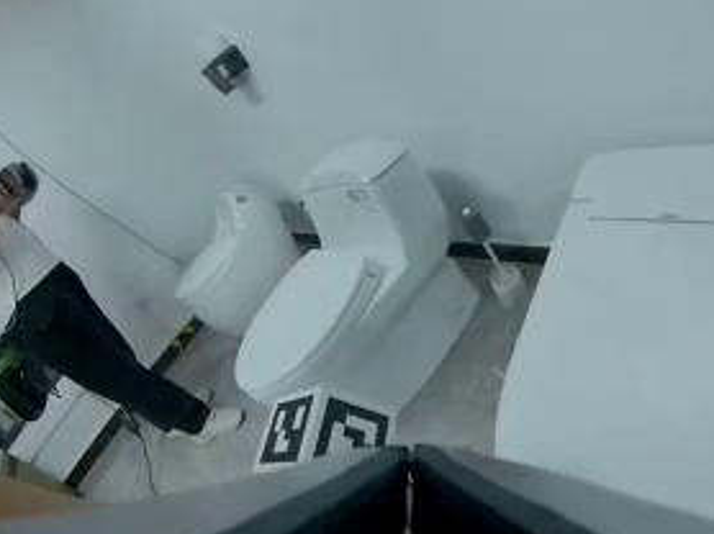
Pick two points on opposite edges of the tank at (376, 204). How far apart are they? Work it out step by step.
Physical span: about 28.2 cm
Edge pixels: (376, 142), (376, 247)
Span in the image = 247 - 142 = 105 px
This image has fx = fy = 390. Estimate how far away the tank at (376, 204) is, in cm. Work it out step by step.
Depth = focal length * physical span / span in the image = 390 * 28.2 / 105 = 104.7 cm
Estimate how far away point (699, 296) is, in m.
0.443
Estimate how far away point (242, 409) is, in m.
1.691
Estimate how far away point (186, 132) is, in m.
2.081
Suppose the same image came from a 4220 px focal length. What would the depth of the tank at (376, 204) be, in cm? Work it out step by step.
Depth = focal length * physical span / span in the image = 4220 * 28.2 / 105 = 1133.4 cm
